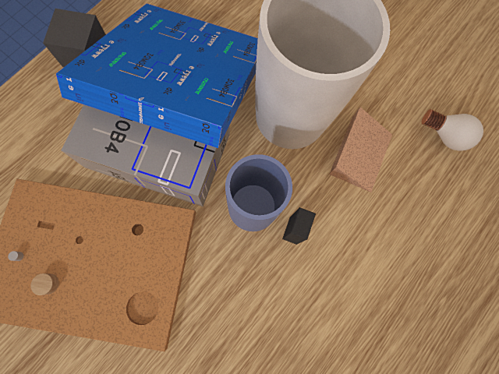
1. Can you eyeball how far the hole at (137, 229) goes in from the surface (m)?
0.011 m
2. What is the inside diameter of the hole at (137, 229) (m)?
0.011 m
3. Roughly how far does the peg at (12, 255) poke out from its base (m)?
0.009 m
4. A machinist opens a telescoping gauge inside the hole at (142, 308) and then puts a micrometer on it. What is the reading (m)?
0.028 m
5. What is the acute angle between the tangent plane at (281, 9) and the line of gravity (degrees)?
1 deg
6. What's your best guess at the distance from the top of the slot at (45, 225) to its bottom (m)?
0.004 m
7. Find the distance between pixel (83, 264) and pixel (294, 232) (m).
0.189 m
